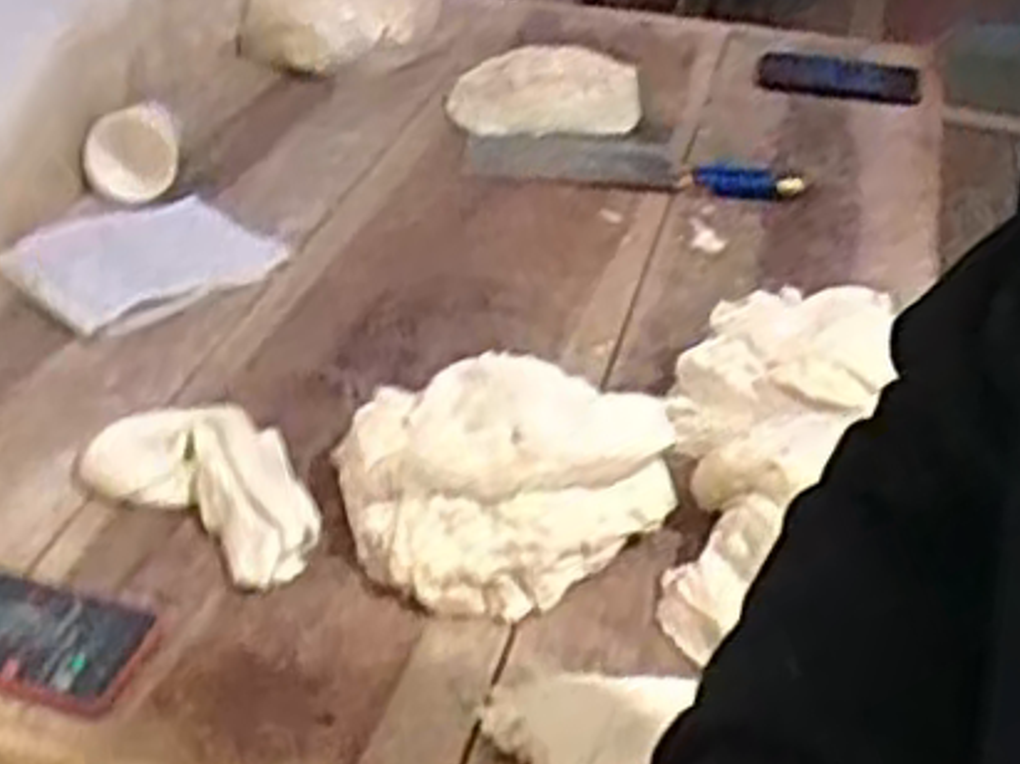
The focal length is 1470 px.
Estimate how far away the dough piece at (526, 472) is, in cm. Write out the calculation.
Endpoints: (337, 482), (674, 484)
Real size ≈ 20.1 cm
Size in the image = √((674 − 337)² + (484 − 482)²) = 337 px
Distance from the camera = focal length × real size / size in the image = 1470 × 20.1 / 337 = 87.7 cm
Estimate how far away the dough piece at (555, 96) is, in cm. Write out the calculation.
Endpoints: (447, 94), (640, 93)
Real size ≈ 18.0 cm
Size in the image = √((640 − 447)² + (94 − 93)²) = 193 px
Distance from the camera = focal length × real size / size in the image = 1470 × 18.0 / 193 = 137.1 cm
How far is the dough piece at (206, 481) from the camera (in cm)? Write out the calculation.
Endpoints: (106, 425), (310, 559)
Real size ≈ 14.8 cm
Size in the image = √((310 − 106)² + (559 − 425)²) = 244 px
Distance from the camera = focal length × real size / size in the image = 1470 × 14.8 / 244 = 89.2 cm
